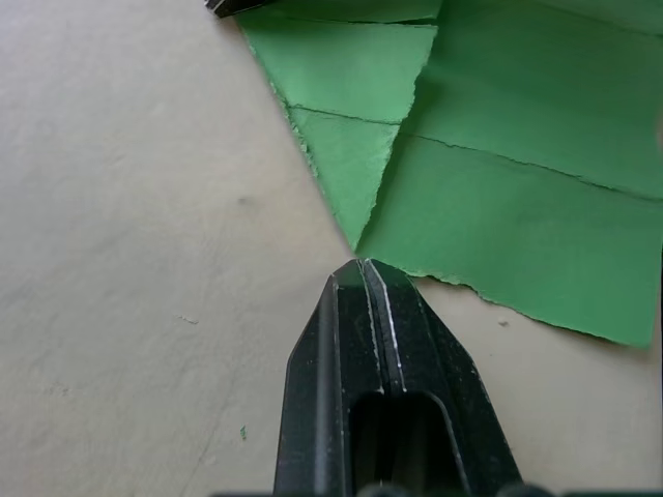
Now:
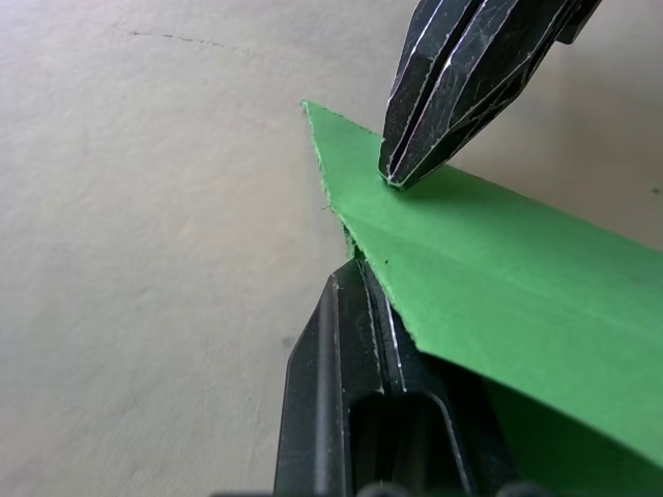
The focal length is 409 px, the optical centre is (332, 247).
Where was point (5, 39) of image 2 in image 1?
out of view
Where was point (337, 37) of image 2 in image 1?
out of view
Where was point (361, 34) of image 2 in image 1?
out of view
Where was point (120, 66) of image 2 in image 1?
out of view
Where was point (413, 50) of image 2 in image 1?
out of view
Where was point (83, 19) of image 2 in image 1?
out of view
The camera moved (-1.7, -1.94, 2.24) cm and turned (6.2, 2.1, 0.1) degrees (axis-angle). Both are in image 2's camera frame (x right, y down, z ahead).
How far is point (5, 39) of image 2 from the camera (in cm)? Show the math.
Same point in image 1: out of view, so can't triangulate
Depth by eye ~ 13.3 cm
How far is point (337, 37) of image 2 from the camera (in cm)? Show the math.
Same point in image 1: out of view, so can't triangulate
Depth by eye ~ 14.7 cm
